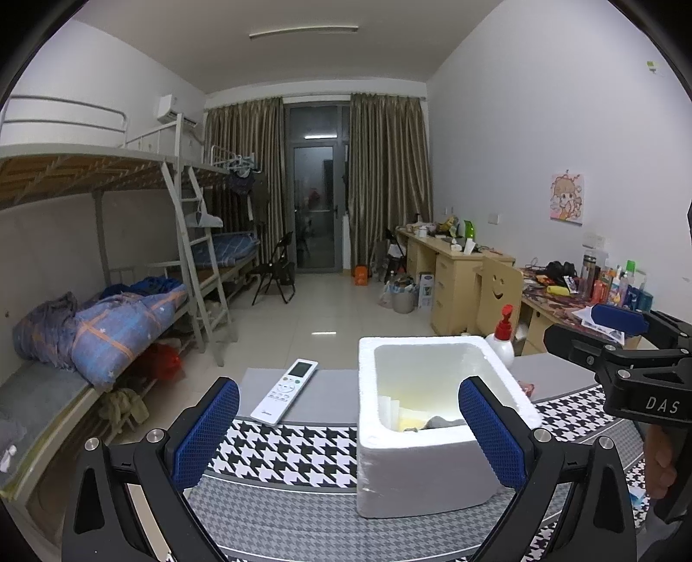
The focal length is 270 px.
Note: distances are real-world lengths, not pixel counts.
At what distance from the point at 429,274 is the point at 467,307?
792mm

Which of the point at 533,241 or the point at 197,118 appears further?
the point at 197,118

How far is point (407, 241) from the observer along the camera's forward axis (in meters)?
3.132

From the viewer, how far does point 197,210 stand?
1.652m

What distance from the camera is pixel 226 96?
285.9 cm

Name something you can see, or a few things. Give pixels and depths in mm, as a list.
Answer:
- white remote (286, 392): 444 mm
- houndstooth-cloth table (286, 450): 344 mm
- white foam box (437, 458): 185 mm

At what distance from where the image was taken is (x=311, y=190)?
364.2cm

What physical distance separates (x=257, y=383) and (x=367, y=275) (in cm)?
324.8

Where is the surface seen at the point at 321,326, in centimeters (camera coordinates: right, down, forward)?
(-23.1, 22.7, 237.4)

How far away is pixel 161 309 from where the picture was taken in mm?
1286

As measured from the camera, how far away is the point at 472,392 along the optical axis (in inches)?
3.78

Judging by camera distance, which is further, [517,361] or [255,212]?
[255,212]

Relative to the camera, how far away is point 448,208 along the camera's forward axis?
3015mm

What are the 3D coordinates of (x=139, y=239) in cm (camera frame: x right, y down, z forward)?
(-216.6, -64.2, 209.7)

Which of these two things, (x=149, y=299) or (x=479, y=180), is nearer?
(x=149, y=299)

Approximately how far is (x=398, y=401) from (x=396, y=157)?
12.282 ft

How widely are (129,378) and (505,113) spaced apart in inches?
132.80

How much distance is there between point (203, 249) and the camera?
111.85 inches
